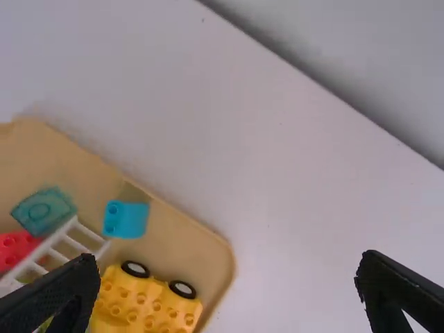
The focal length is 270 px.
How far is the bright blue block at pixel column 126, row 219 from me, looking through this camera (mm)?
About 246 millimetres
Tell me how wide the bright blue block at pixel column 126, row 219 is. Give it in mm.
About 40 millimetres
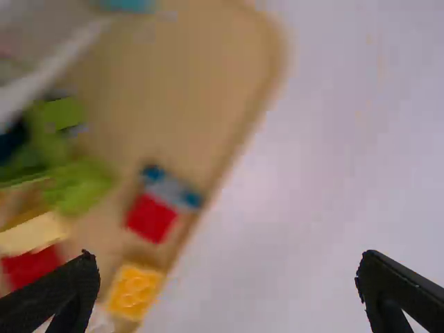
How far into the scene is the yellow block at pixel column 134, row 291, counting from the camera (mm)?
About 233 millimetres
